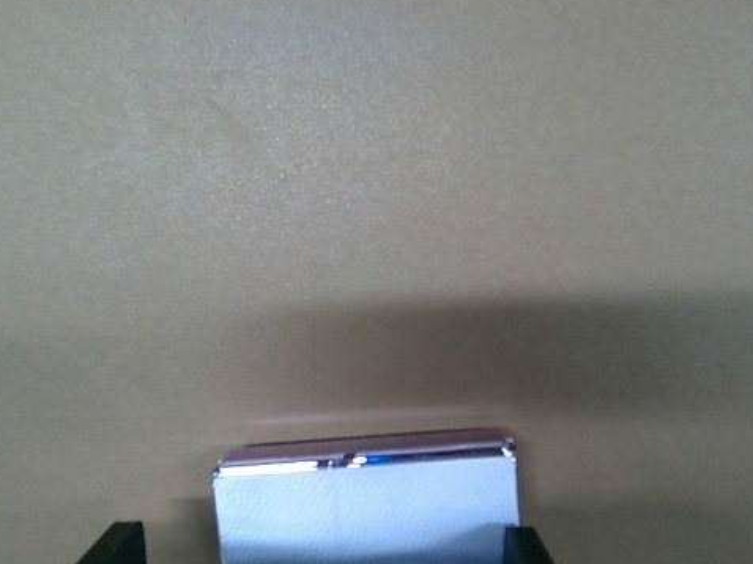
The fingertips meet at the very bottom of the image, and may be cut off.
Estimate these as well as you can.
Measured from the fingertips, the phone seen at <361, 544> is 1.6 centimeters away.
